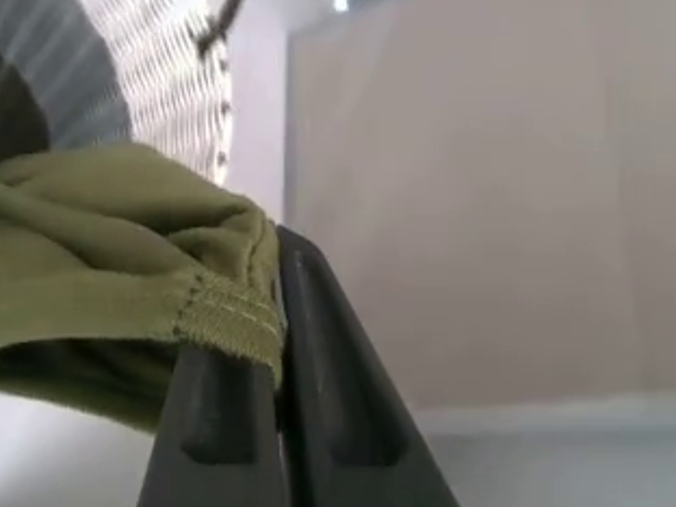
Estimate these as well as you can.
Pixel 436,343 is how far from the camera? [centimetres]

108.9

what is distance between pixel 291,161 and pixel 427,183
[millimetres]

292

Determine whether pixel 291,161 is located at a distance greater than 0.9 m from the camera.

Yes.

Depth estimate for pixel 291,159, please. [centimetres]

135.3

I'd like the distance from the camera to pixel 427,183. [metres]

1.185

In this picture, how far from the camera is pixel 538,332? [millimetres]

1013

